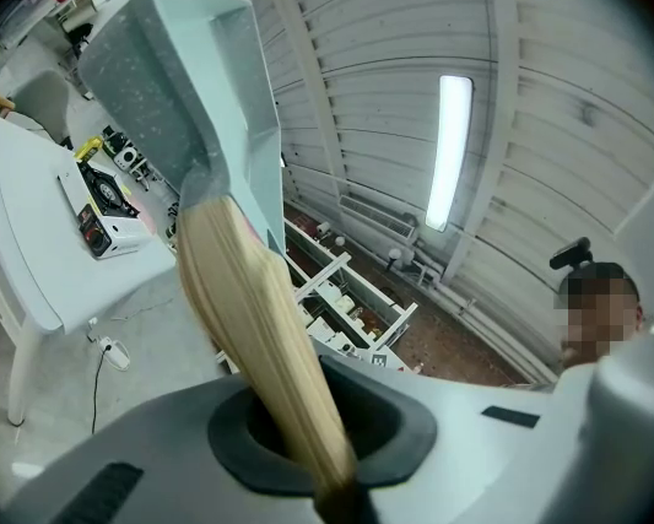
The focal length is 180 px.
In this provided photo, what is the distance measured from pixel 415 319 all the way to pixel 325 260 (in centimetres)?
142.2

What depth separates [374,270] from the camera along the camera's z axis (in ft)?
9.086

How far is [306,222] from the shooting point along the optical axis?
288.0 cm

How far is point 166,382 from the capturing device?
3.422 feet

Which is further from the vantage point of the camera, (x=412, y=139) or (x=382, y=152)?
(x=382, y=152)

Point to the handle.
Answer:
[257, 330]

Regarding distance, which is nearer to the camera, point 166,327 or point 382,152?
point 166,327

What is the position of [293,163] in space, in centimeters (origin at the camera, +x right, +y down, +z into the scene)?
(-67.9, -208.3, 362.8)

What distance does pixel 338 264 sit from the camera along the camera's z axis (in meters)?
2.174

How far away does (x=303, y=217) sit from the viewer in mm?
2959

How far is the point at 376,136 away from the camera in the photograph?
5.965 feet

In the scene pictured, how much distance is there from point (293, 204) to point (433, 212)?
3.590 meters

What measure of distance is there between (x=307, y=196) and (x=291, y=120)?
174.8 centimetres

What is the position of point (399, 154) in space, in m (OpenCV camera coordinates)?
(0.771, -1.146, 1.758)

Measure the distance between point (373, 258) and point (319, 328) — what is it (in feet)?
5.060

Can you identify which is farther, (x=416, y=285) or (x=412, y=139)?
(x=416, y=285)

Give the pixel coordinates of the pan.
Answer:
[189,97]

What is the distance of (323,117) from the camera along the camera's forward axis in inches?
77.47

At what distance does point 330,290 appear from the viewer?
2.061 meters
